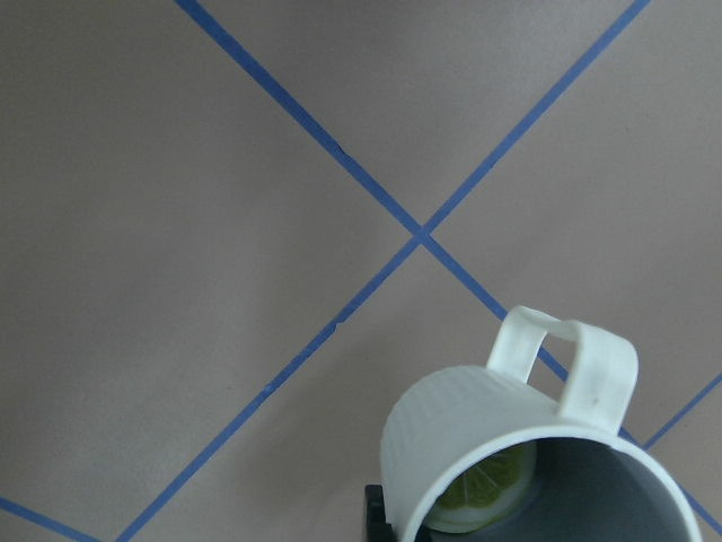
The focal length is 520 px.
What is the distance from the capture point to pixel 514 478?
0.234 m

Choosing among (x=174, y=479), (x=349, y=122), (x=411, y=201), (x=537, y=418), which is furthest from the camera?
(x=174, y=479)

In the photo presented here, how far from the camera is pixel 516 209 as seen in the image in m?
0.449

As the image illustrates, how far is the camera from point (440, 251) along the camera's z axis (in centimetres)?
44.5

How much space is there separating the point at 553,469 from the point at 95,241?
0.329 metres

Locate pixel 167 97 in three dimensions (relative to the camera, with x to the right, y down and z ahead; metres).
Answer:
(-0.131, -0.119, 0.353)

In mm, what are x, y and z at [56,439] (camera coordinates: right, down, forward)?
(-245, 133, 421)

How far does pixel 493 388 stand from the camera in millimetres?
199

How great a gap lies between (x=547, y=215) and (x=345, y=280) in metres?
0.186

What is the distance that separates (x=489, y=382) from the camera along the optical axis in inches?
8.13

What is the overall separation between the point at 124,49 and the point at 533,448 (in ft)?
1.103

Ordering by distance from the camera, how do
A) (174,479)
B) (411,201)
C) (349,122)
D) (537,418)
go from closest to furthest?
(537,418) → (349,122) → (411,201) → (174,479)

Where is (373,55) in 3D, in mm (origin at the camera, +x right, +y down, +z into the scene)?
(9, -156, 376)

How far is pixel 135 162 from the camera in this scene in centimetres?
36.2

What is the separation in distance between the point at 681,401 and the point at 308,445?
0.420m

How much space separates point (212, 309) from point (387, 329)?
0.149 meters

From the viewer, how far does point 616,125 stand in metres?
0.443

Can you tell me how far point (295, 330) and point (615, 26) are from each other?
0.352 metres

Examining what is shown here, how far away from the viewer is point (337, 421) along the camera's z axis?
1.579ft

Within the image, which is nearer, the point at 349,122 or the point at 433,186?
the point at 349,122

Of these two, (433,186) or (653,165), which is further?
(653,165)

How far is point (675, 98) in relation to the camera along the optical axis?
44.7 cm

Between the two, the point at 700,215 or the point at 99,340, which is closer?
the point at 99,340
